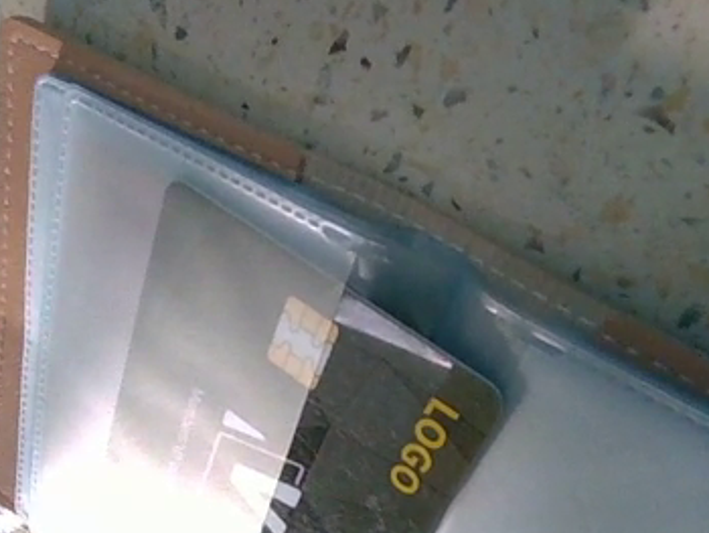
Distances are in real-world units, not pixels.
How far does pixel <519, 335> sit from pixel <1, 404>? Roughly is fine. approx. 12 centimeters
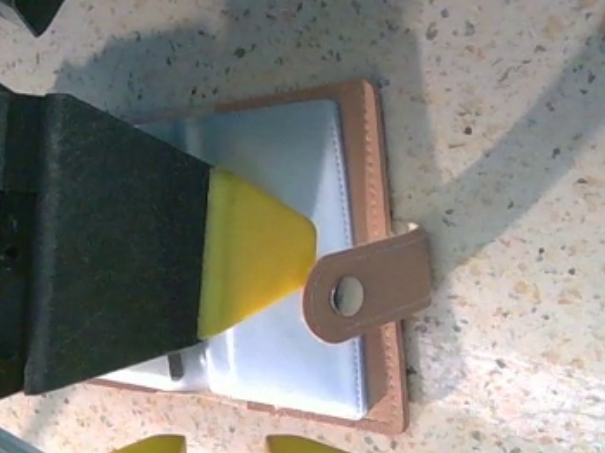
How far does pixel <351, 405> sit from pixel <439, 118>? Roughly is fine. approx. 9 centimeters
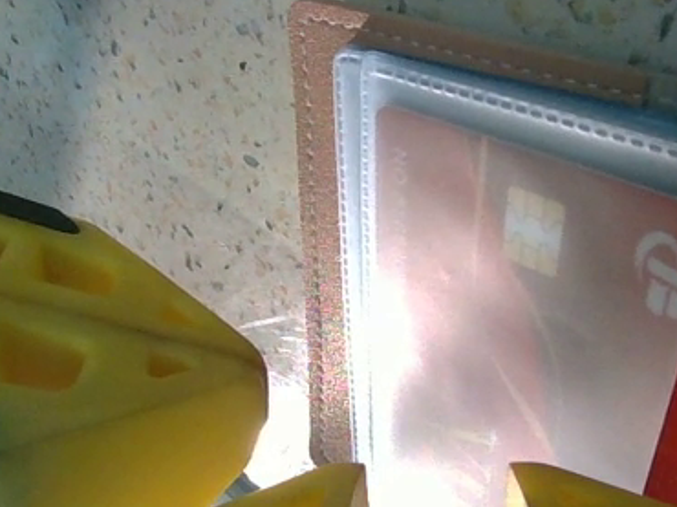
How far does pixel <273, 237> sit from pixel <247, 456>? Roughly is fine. approx. 6 centimeters
